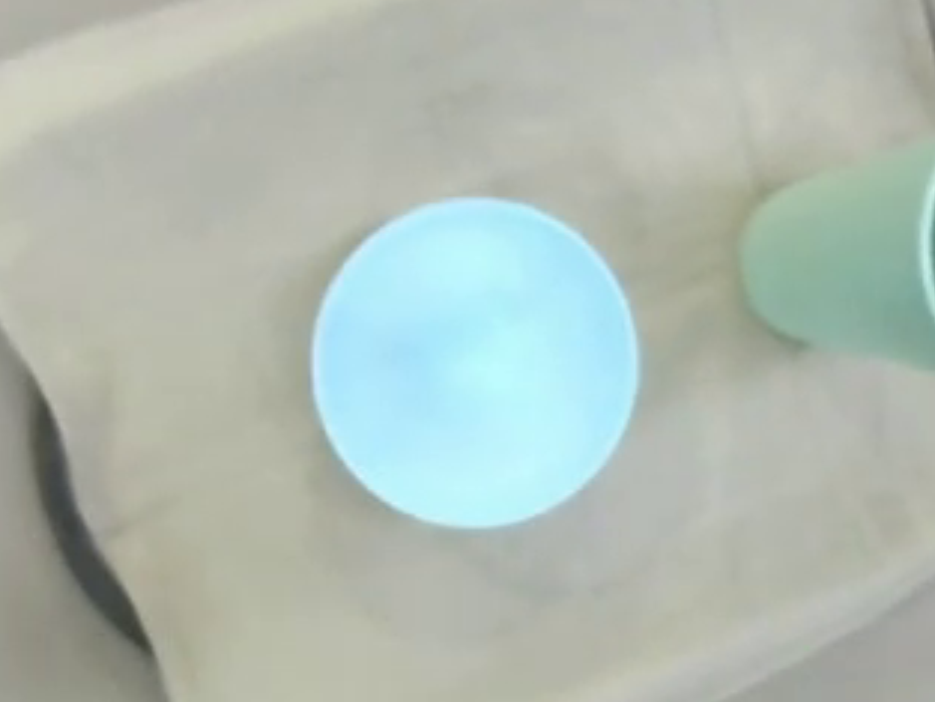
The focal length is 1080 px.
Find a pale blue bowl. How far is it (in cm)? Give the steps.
Pixel: (473, 348)
Endpoints: (474, 198), (474, 527)
Apparent size = 527 − 198 = 329 px
Real size ≈ 11.8 cm
Distance = focal length × real size ÷ apparent size = 1080 × 11.8 ÷ 329 = 38.7 cm
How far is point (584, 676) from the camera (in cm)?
42.9
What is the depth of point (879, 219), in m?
0.309
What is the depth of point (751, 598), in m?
0.440
